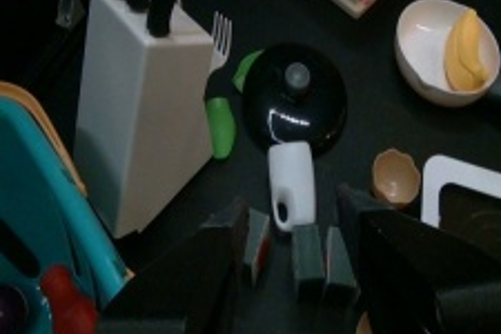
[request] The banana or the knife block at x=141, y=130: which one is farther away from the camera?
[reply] The banana.
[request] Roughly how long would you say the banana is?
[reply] 77 mm.
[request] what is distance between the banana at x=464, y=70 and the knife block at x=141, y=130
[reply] 332 mm.
